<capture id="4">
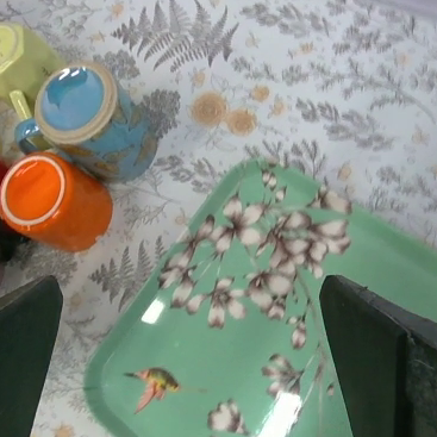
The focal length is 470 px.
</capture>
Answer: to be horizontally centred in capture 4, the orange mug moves right.
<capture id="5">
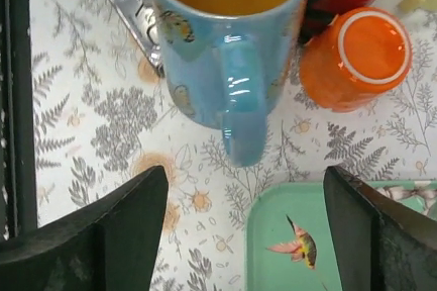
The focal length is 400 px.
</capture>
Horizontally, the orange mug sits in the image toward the right.
